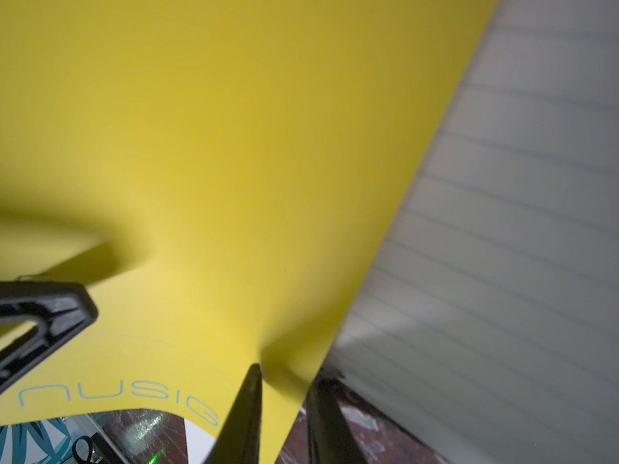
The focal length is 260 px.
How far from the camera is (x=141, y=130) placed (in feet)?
0.193

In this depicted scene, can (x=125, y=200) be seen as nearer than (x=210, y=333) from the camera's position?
Yes

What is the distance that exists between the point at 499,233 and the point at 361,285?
0.032 metres

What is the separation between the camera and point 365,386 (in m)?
0.086

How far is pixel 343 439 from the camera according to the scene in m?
0.064

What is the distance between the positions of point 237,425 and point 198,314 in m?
0.041

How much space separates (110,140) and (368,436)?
0.118 metres

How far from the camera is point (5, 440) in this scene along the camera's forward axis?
0.423 meters

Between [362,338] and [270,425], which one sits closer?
[362,338]

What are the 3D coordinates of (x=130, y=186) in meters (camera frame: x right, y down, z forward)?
(-0.049, -0.012, 0.067)

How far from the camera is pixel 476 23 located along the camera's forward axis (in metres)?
0.047

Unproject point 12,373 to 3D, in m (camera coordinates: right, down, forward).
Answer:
(-0.098, 0.044, 0.076)

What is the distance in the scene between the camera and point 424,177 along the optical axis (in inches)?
2.27

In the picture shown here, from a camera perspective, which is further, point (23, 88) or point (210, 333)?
point (210, 333)

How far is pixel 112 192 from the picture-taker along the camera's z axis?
0.224 ft

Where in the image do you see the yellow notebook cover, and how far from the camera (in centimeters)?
[197,180], 6.4 centimeters

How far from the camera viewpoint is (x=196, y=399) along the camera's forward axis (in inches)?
4.80

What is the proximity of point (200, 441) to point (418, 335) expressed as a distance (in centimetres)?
17.7
